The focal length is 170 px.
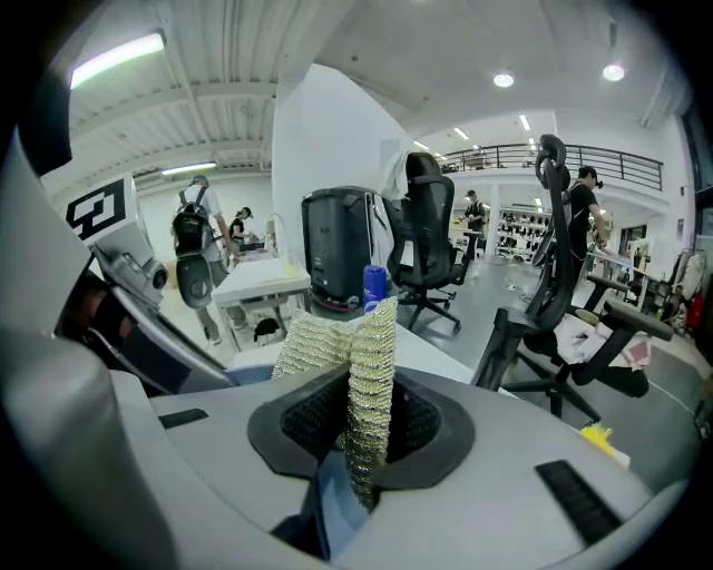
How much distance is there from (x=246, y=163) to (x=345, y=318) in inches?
175.92

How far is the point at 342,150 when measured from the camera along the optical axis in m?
1.693

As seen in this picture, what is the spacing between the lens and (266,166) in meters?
3.142

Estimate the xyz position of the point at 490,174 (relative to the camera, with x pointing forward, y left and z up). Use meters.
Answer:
(3.836, -3.799, 3.339)

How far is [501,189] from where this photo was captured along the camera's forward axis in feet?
12.467

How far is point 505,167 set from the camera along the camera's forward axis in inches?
138.87

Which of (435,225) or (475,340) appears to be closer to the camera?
(435,225)

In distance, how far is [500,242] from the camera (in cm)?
415.8

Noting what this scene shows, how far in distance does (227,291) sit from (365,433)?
0.834 m

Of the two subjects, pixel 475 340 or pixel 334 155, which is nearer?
pixel 475 340

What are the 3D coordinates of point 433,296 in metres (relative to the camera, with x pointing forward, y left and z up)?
(1.539, -0.657, -0.120)

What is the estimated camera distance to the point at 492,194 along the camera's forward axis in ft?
12.928

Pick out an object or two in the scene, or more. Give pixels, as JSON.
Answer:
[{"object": "long strip light", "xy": [117, 58]}, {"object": "round spotlight", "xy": [505, 79]}, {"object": "white ribbed ceiling", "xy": [257, 56]}]

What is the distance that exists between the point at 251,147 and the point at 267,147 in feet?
1.110

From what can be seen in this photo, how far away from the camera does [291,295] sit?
0.788m

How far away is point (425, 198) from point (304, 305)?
0.879 metres

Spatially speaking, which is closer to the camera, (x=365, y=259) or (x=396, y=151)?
(x=365, y=259)

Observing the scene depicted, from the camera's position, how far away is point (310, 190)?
152.2 centimetres
